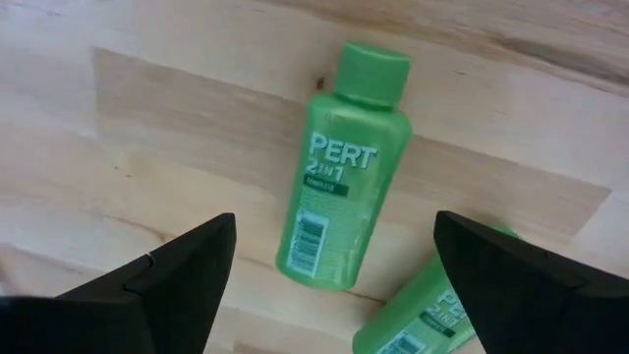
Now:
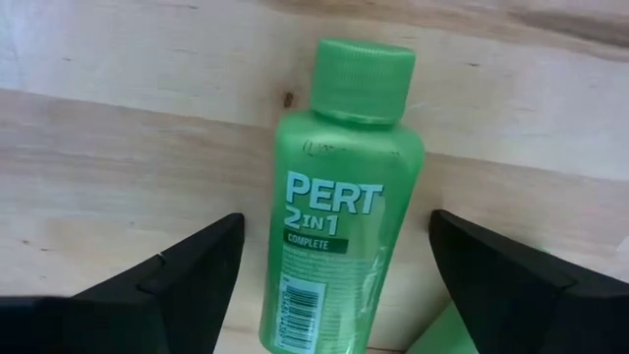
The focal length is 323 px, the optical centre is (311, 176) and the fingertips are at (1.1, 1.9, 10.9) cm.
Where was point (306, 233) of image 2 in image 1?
[319, 178]
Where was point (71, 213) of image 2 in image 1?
[153, 151]
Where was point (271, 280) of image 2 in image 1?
[290, 215]
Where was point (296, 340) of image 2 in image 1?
[303, 262]
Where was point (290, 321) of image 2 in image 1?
[300, 246]
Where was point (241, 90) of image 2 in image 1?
[286, 73]
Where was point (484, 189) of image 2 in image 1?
[461, 171]
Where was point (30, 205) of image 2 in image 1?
[126, 140]
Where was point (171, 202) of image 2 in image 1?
[225, 150]
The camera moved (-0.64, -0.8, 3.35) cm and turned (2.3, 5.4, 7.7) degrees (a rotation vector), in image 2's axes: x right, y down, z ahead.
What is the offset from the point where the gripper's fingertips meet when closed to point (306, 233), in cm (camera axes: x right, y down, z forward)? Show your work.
In image 1: (319, 178)
Lens distortion: small
Without the rotation = (319, 178) rotated by (-2.3, -5.4, -7.7) degrees = (290, 192)
Disparity in y = 192 - 233 = -41 px
Pixels from centre = 192 - 176 = 16 px
Depth = (focal length * move down - pixels from centre * move ahead) / disparity = (323 * (-0.8) - 16 * 3.35) / (-41) = (-258.4 - 53.6) / (-41) = -312 / (-41) = 7.6 cm
Right of the camera = (x - centre x) * depth / focal length = (306 - 311) * 7.6 / 323 = -0.1 cm
Down from the camera = (y - centre y) * depth / focal length = (233 - 176) * 7.6 / 323 = 1.3 cm
Offset = (right, down, depth) - fingertips = (-0.1, 1.3, 7.6) - (1.1, 1.9, 10.9) = (-1.2, -0.6, -3.3) cm
Between the fingers? maybe
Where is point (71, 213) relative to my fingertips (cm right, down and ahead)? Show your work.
In image 1: (153, 151)
Lens distortion: small
Without the rotation = (153, 151) rotated by (-2.3, -5.4, -7.7) degrees = (112, 188)
Disparity in x = 112 - 71 = 41 px
Pixels from centre = 112 - 311 = -199 px
Depth = (focal length * move right - pixels from centre * move ahead) / disparity = (323 * (-0.64) - (-199) * 3.35) / 41 = (-206.72 - (-666.65)) / 41 = 459.93 / 41 = 11.2 cm
Right of the camera ~ -8.5 cm
Down from the camera ~ 1.3 cm
Offset = (right, down, depth) - fingertips = (-8.5, 1.3, 11.2) - (1.1, 1.9, 10.9) = (-9.6, -0.6, 0.3) cm
Between the fingers? no
